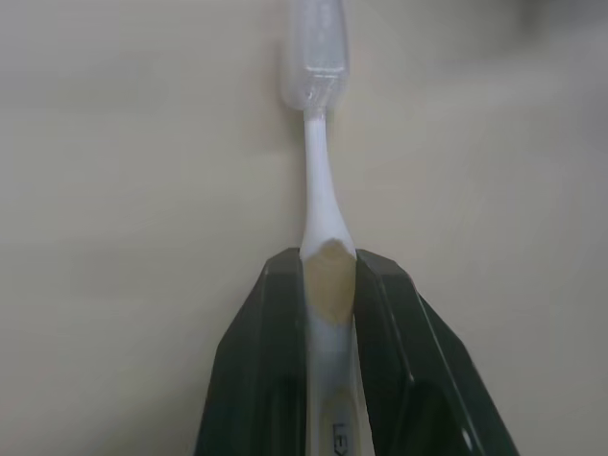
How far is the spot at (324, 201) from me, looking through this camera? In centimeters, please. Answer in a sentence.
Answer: The camera is separated from the spot at (324, 201) by 9.9 cm.
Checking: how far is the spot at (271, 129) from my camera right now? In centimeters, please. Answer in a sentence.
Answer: Seen from the camera, the spot at (271, 129) lies at a depth of 11.9 cm.
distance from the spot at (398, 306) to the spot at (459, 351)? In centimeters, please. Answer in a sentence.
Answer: The segment joining the spot at (398, 306) and the spot at (459, 351) has a length of 1.2 cm.
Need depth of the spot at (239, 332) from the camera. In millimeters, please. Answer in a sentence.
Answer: Along the camera's viewing axis, the spot at (239, 332) is 65 mm out.
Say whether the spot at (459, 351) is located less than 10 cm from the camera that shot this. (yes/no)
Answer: yes
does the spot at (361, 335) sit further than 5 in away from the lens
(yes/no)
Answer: no
